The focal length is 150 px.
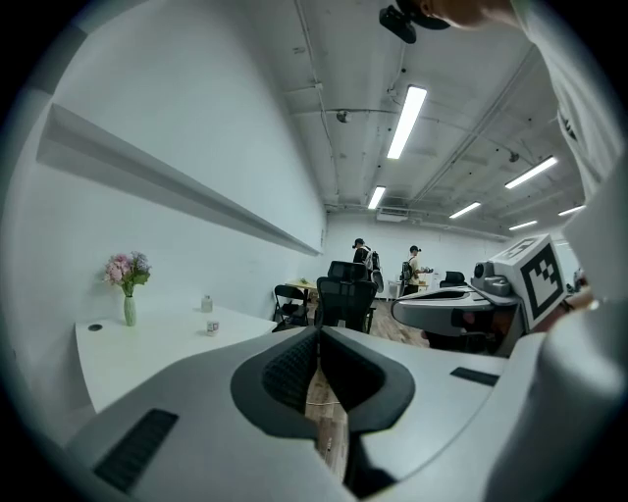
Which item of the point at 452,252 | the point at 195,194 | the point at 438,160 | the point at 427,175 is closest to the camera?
the point at 195,194

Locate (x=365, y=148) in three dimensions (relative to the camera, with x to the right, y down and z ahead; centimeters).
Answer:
(92.2, -202.6, 245.1)

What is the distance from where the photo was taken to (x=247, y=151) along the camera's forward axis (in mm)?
998

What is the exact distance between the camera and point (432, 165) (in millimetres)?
2537

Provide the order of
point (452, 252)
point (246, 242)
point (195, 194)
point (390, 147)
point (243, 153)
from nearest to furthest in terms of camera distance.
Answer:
point (195, 194) < point (243, 153) < point (246, 242) < point (390, 147) < point (452, 252)

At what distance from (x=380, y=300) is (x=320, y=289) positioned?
4.288 metres

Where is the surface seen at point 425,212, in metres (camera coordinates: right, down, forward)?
(3.537, -1.347, 4.176)

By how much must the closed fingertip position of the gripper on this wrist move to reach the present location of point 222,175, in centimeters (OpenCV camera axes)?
(-62.6, -55.5, 69.3)

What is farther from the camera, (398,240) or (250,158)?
(398,240)

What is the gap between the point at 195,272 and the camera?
0.830m

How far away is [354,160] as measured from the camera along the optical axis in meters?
2.829

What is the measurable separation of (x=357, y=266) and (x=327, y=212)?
4445mm

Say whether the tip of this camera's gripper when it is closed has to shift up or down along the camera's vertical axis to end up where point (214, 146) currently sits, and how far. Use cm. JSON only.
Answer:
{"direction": "up", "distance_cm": 70.6}

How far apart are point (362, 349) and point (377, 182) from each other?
14.121 feet

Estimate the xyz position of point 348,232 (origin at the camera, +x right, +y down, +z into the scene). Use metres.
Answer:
(1.102, -0.718, 5.166)

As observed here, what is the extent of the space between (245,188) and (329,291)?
1110 mm

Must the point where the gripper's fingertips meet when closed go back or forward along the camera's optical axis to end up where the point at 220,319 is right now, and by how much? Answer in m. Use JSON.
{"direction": "forward", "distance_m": 0.578}

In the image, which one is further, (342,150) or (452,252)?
(452,252)

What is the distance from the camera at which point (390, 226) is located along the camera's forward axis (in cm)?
499.0

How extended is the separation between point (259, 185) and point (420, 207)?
16.834ft

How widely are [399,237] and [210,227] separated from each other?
214.37 inches

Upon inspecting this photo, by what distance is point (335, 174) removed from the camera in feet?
10.255

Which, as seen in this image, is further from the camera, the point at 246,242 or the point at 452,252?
the point at 452,252

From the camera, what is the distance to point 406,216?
4.413m

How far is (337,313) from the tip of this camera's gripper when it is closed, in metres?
1.309

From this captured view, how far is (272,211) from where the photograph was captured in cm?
151.5

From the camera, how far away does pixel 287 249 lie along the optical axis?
7.888ft
